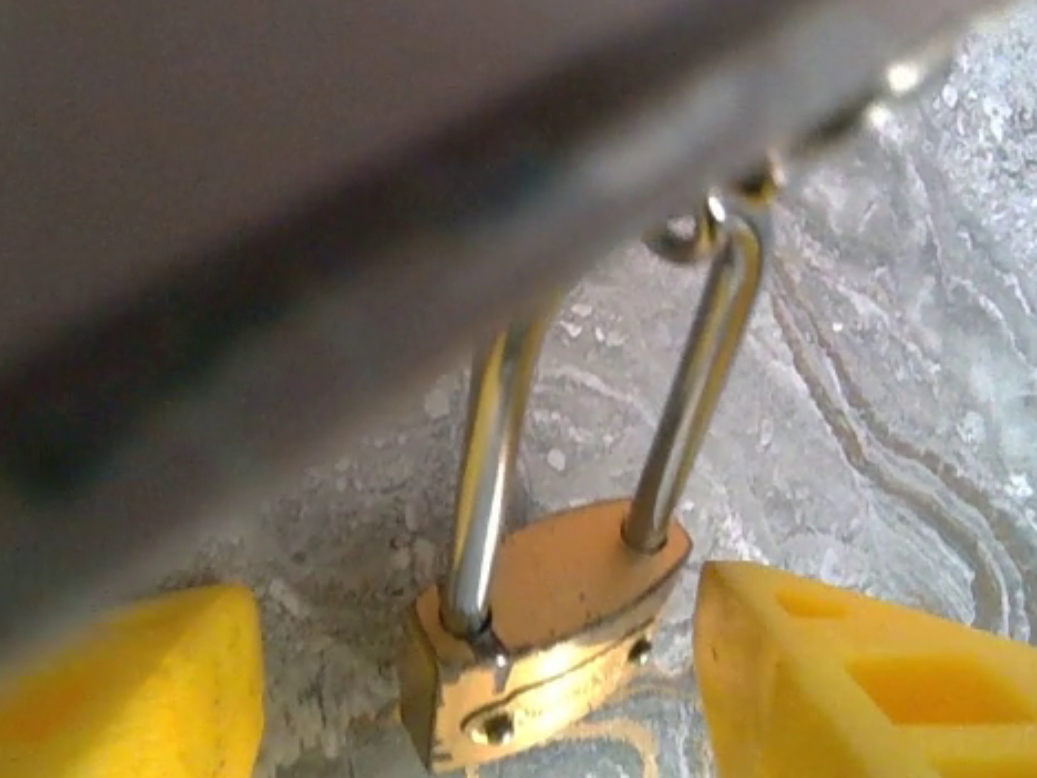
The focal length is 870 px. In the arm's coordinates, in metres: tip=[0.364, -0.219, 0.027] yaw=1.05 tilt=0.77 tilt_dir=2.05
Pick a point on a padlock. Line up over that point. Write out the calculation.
Padlock: pixel (537, 623)
Where the gripper would land: (459, 608)
Error right in the picture: about 0.006 m
Error up in the picture: about -0.001 m
Picture right, in the arm's axes = (cos(yaw), sin(yaw)) = (cos(1.05), sin(1.05)) = (0.498, 0.867)
Picture up, in the arm's axes = (-sin(yaw), cos(yaw)) = (-0.867, 0.498)
Move = error right * picture right + error up * picture up = 0.006 * (0.498, 0.867) + (-0.001) * (-0.867, 0.498) = (0.004, 0.005) m
Goal = tip + move = (0.364, -0.219) + (0.004, 0.005) = (0.368, -0.214) m
Distance to move = sqrt(0.004^2 + 0.005^2) = 0.006 m
Lined up before moving (within 0.02 m)? 0.006 < 0.02, so yes
